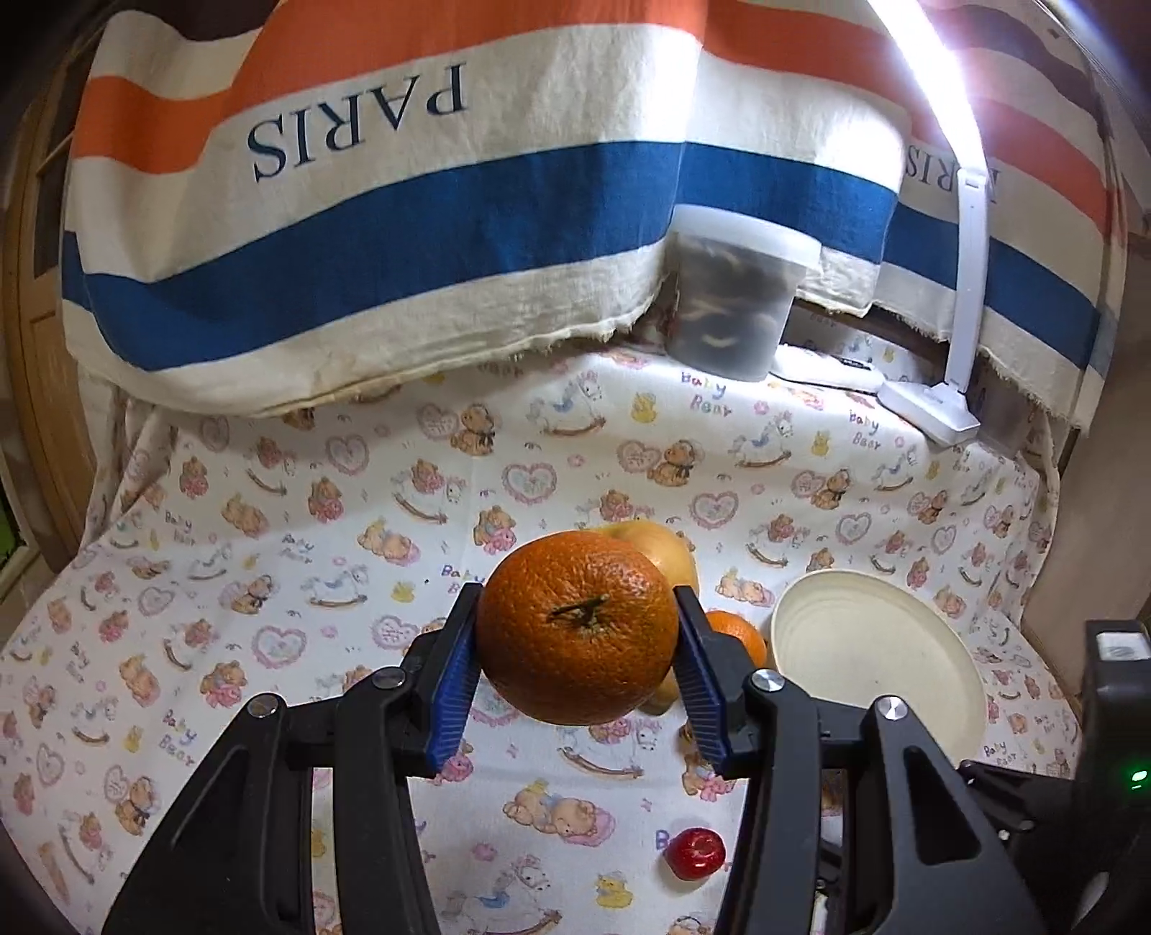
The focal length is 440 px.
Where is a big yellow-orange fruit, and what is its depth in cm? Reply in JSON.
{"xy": [577, 621], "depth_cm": 9.6}
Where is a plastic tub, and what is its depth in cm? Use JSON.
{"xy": [741, 267], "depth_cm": 23.3}
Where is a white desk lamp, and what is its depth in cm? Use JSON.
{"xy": [936, 411], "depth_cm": 26.8}
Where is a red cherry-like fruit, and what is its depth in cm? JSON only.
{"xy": [697, 851], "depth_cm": 13.1}
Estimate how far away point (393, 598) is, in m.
0.26
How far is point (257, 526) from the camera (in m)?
0.28
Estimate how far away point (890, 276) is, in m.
0.31
